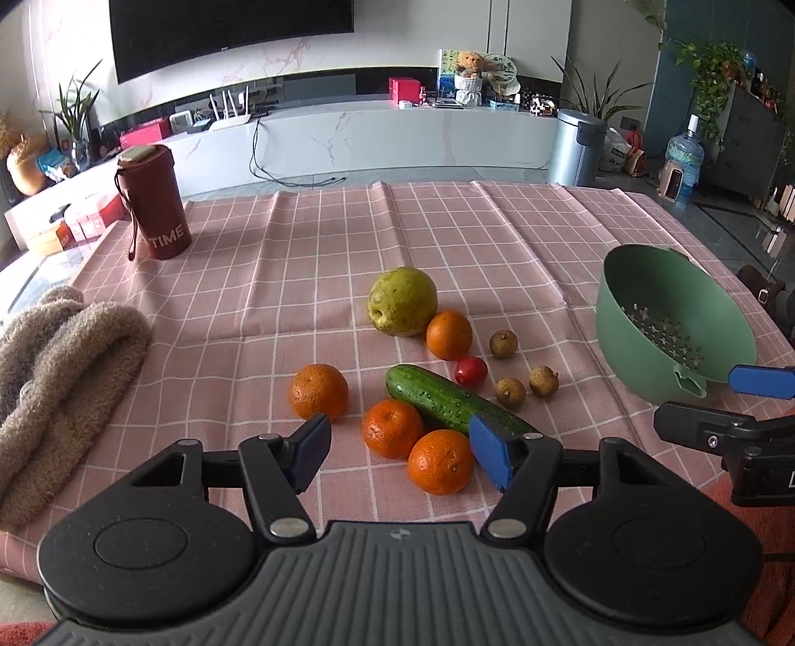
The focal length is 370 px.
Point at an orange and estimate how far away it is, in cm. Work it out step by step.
Location: (440, 460)
Edges: (410, 452), (472, 470)
Span in pixels = √((472 − 410)² + (470 − 452)²) = 65 px
Real span ≈ 4.2 cm
Depth = focal length × real span / span in pixels = 370 × 4.2 / 65 = 23.9 cm
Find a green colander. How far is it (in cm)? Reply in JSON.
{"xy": [672, 333], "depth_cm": 35.9}
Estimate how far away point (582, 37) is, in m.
1.42
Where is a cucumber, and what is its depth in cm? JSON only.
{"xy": [440, 400], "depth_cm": 26.4}
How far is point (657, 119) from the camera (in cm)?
179.3
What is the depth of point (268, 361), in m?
0.33
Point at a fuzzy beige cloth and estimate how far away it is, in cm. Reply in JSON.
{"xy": [106, 337], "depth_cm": 27.3}
